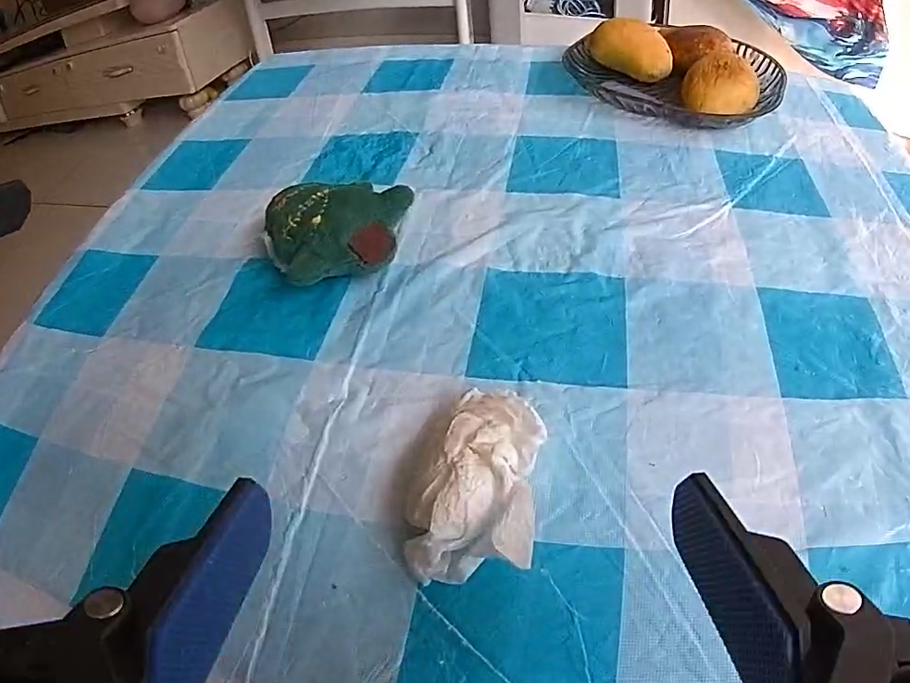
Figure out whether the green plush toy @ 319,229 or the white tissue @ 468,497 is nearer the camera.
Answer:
The white tissue
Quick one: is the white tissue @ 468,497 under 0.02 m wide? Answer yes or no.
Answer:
No
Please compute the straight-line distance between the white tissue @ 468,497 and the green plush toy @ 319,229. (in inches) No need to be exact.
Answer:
Roughly 5 in
